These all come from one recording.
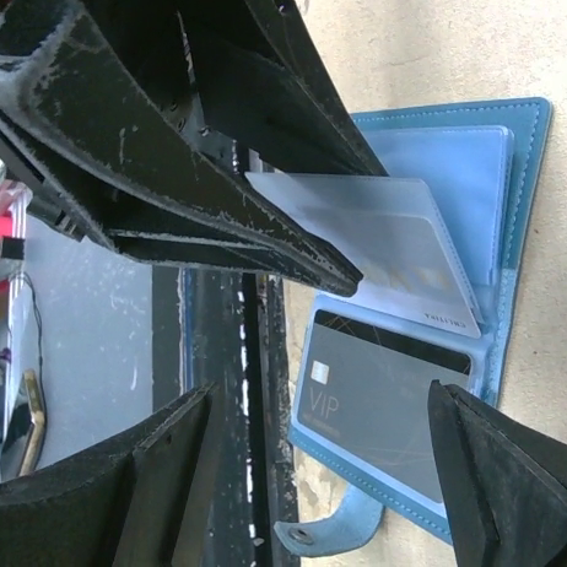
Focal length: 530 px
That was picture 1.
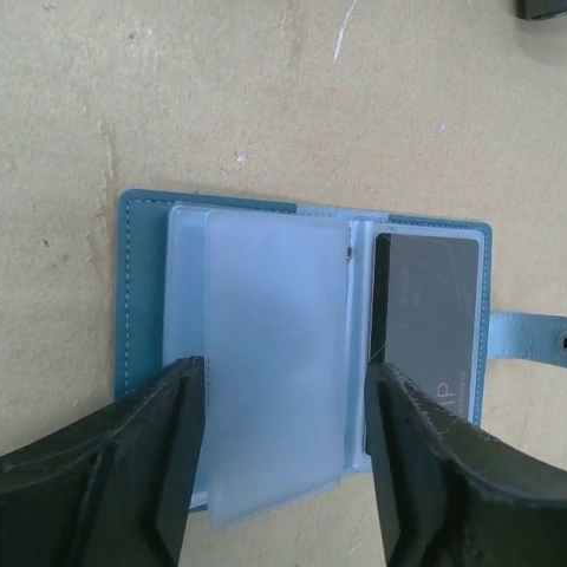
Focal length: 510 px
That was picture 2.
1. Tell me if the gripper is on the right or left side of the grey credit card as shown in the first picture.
left
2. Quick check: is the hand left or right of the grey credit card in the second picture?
left
